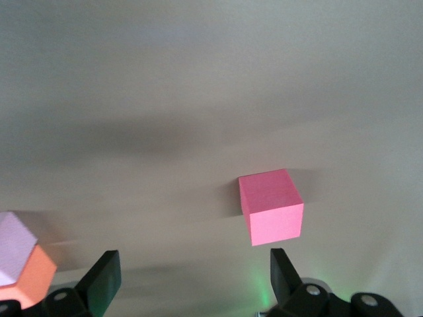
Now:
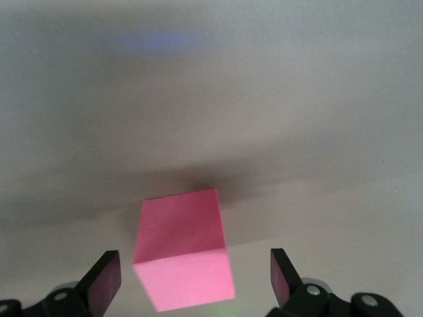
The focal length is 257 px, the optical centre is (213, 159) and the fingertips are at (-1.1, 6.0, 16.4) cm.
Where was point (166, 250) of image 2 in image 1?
[267, 206]
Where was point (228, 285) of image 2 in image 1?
[298, 228]
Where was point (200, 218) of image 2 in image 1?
[281, 187]
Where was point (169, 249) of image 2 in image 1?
[268, 205]
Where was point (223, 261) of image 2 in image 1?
[300, 212]
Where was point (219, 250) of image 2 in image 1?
[299, 205]
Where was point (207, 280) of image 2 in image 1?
[287, 224]
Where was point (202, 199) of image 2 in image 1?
[278, 176]
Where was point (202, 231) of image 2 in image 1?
[286, 194]
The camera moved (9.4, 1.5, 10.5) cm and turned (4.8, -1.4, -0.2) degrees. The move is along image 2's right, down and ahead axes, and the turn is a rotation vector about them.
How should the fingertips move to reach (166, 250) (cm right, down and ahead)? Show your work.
Same point in image 1: (267, 206)
Lens distortion: small
Corrected for the turn = (267, 206) rotated by (-4.8, 1.4, 0.2) degrees = (274, 229)
Parallax in x = 274 - 166 = 108 px
Pixels from centre = 274 - 213 = 61 px
Depth = (focal length * move right - pixels from centre * move ahead) / parallax = (257 * 9.4 - 61 * 10.5) / 108 = (2415.8 - 640.5) / 108 = 1775.3 / 108 = 16.4 cm
Right of the camera = (x - centre x) * depth / focal length = (166 - 213) * 16.4 / 257 = -3.0 cm
Down from the camera = (y - centre y) * depth / focal length = (250 - 159) * 16.4 / 257 = 5.8 cm
Offset = (right, down, depth) - fingertips = (-3.0, 5.8, 16.4) - (-1.1, 6.0, 16.4) = (-1.9, -0.2, 0.0) cm
Would the fingertips close on that exact spot? yes
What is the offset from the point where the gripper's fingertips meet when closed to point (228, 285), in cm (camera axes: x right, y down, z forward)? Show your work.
Same point in image 1: (298, 228)
Lens distortion: small
Corrected for the turn = (298, 228) rotated by (-4.8, 1.4, 0.2) degrees = (307, 253)
Parallax in x = 307 - 228 = 79 px
Pixels from centre = 307 - 213 = 94 px
Depth = (focal length * move right - pixels from centre * move ahead) / parallax = (257 * 9.4 - 94 * 10.5) / 79 = (2415.8 - 987) / 79 = 1428.8 / 79 = 18.1 cm
Right of the camera = (x - centre x) * depth / focal length = (228 - 213) * 18.1 / 257 = 1.1 cm
Down from the camera = (y - centre y) * depth / focal length = (285 - 159) * 18.1 / 257 = 8.9 cm
Offset = (right, down, depth) - fingertips = (1.1, 8.9, 18.1) - (-1.1, 6.0, 16.4) = (2.2, 2.9, 1.7) cm
Would the fingertips close on that exact spot? no
